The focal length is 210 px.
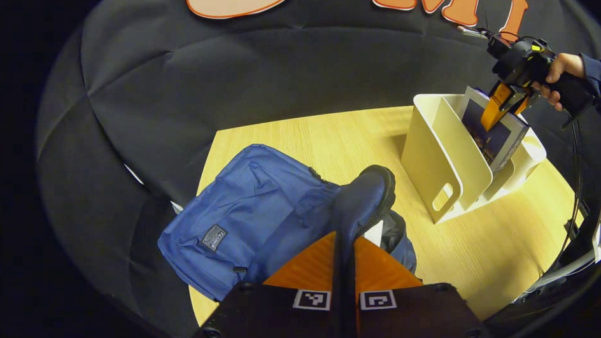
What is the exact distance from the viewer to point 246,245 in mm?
276

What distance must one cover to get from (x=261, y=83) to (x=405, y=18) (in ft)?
1.416

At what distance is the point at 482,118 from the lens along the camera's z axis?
255 mm

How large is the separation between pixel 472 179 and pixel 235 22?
0.656 meters

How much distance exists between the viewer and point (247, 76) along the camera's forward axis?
48.0 cm

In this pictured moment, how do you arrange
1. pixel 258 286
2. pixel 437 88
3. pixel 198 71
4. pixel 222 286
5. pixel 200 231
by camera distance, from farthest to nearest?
pixel 437 88
pixel 198 71
pixel 200 231
pixel 222 286
pixel 258 286

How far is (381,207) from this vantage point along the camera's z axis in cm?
14.0

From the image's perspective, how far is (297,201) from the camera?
33.0 cm

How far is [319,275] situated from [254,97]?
55.9 centimetres

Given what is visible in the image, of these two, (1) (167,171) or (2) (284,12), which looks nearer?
(2) (284,12)

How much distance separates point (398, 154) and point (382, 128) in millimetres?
122

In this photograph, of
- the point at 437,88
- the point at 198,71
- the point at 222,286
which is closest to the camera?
the point at 222,286

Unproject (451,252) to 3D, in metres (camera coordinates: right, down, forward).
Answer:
(0.276, 0.194, 0.282)

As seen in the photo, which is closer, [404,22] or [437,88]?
[404,22]

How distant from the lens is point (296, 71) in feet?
1.580

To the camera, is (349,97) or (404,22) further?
(349,97)

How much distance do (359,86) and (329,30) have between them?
21.9 cm

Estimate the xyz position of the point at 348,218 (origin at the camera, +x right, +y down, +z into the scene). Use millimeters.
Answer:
(35, 42, 145)

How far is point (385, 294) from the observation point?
6.5 centimetres

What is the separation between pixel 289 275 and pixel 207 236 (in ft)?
0.807

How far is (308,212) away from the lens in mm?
317

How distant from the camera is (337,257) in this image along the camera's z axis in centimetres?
10.9

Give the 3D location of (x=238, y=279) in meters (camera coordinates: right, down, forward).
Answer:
(-0.097, 0.180, 0.246)
